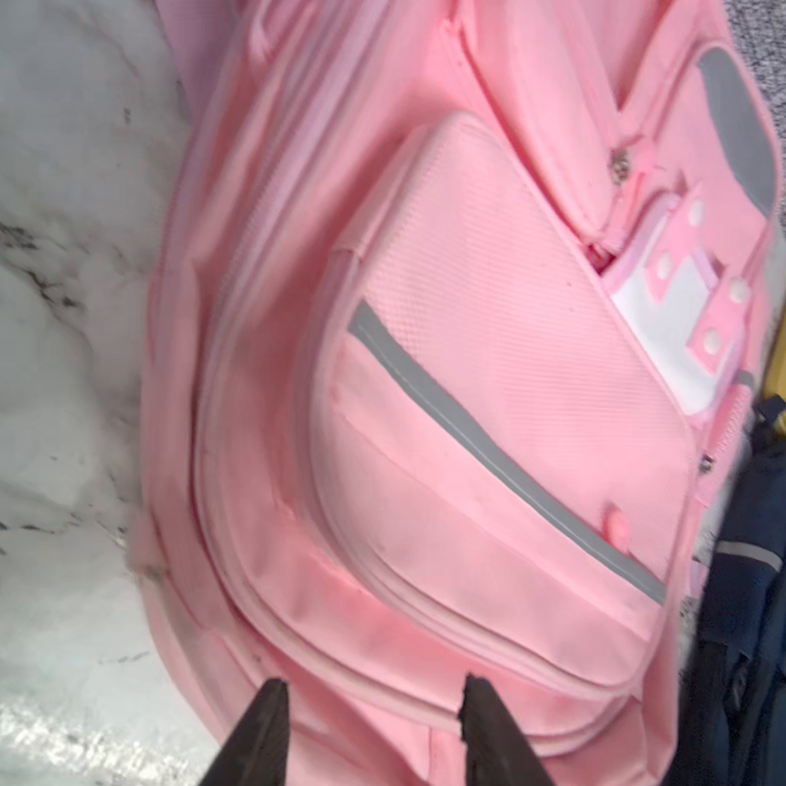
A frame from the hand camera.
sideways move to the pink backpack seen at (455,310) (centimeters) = right 2.8
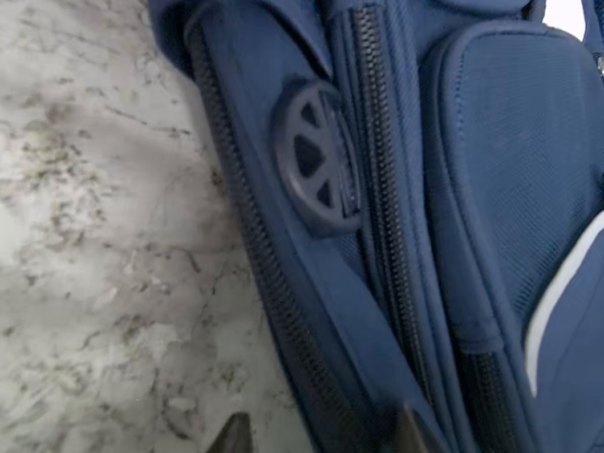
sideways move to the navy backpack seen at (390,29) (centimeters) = right 1.4
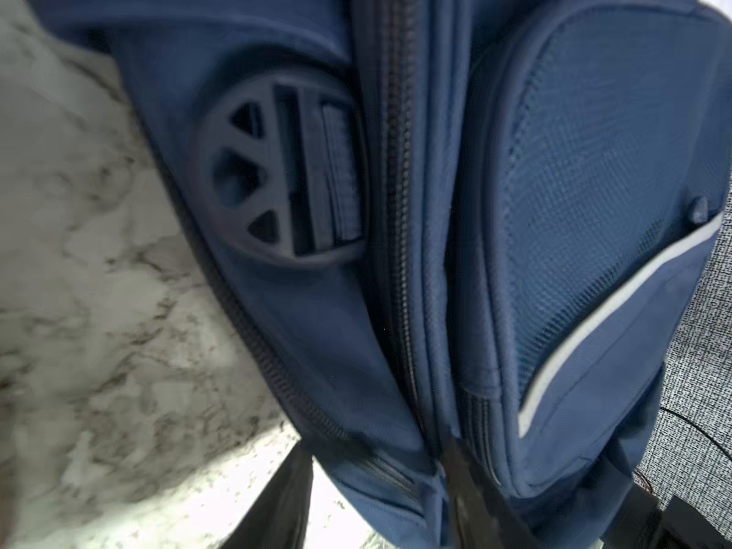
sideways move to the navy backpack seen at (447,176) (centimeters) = right 1.6
